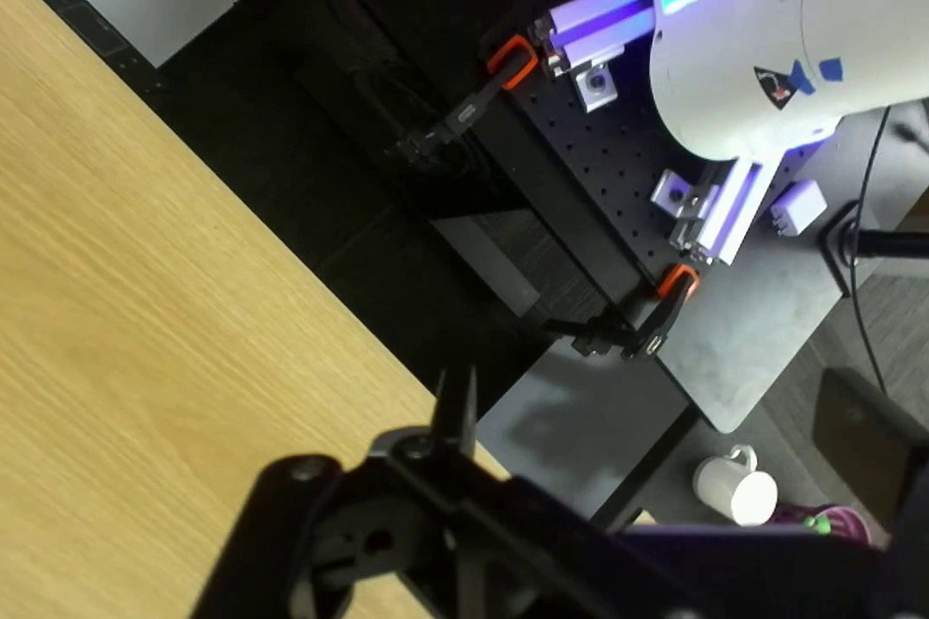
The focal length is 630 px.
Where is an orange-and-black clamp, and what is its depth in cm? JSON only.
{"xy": [511, 63], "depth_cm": 52.0}
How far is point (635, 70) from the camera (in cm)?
57.5
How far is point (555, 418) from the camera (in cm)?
114.6
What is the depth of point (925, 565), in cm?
7.9
